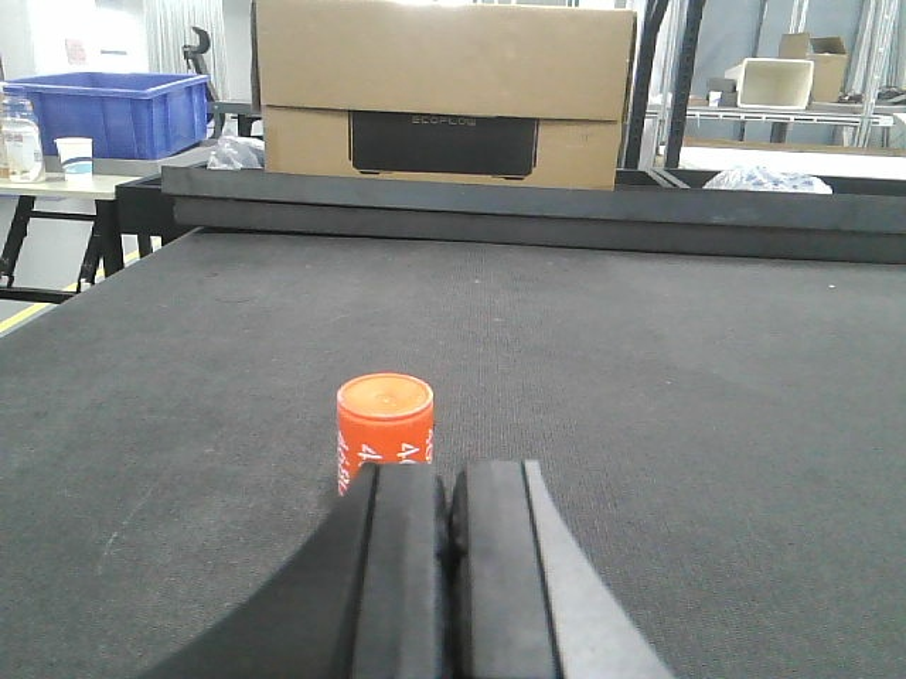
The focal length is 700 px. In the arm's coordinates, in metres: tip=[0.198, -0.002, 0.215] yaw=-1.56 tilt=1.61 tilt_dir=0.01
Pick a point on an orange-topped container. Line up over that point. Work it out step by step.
Orange-topped container: at (385, 409)
Where the gripper would land: below the picture
Offset right in the picture ≈ -0.026 m
Offset up in the picture ≈ 0.184 m
Picture right, in the arm's axes = (cos(yaw), sin(yaw)) = (cos(-1.56), sin(-1.56)) = (0.011, -1.000)
Picture up, in the arm's axes = (-sin(yaw), cos(yaw)) = (1.000, 0.011)
Move = offset right · picture right + offset up · picture up = -0.026 · (0.011, -1.000) + 0.184 · (1.000, 0.011) = (0.184, 0.028) m
Target = tip + move = (0.198, -0.002) + (0.184, 0.028) = (0.382, 0.026) m
Length of the move = √(0.184² + 0.028²) = 0.186 m
Lined up before moving (within 0.02 m)? 0.186 ≥ 0.02, so no
